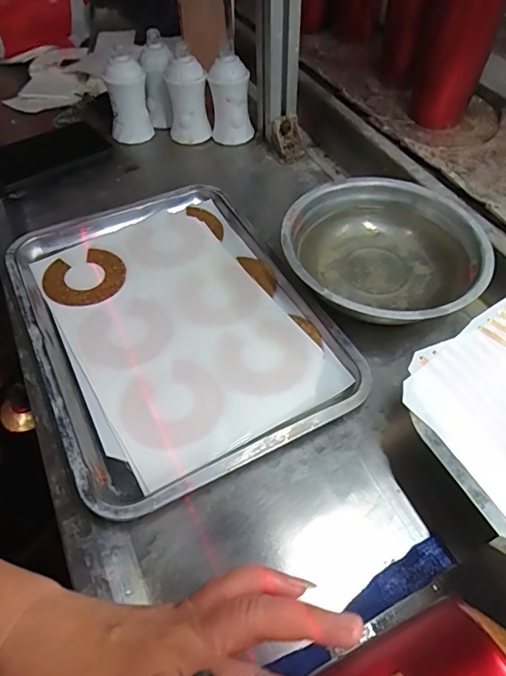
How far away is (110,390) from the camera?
41.9cm

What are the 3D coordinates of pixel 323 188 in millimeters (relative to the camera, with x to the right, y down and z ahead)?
(78, -165, 525)

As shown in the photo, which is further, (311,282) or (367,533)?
(311,282)

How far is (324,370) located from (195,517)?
168 mm

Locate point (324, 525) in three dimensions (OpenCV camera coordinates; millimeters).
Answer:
(54, 140, 356)

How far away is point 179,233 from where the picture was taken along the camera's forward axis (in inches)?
21.59

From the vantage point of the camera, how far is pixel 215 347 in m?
0.45

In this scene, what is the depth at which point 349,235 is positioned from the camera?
0.53 metres

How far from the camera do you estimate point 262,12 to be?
56.7cm

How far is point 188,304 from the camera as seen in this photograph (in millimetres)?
483

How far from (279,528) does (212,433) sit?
0.298 feet

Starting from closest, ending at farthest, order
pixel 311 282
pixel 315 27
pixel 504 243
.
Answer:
1. pixel 311 282
2. pixel 504 243
3. pixel 315 27

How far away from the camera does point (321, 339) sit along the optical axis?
17.92 inches

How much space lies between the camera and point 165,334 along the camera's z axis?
18.02 inches

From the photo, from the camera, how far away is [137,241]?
54.7 cm

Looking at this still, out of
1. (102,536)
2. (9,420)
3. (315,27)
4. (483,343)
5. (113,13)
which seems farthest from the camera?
(113,13)

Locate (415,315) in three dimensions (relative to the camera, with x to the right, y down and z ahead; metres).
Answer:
(0.141, -0.019, 0.415)

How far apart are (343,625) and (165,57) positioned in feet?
2.23

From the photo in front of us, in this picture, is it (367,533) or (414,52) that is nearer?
(367,533)

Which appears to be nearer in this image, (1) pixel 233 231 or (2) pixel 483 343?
(2) pixel 483 343

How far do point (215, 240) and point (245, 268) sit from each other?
2.12 inches

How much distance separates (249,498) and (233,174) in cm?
46.7

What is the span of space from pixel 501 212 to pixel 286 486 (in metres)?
0.40
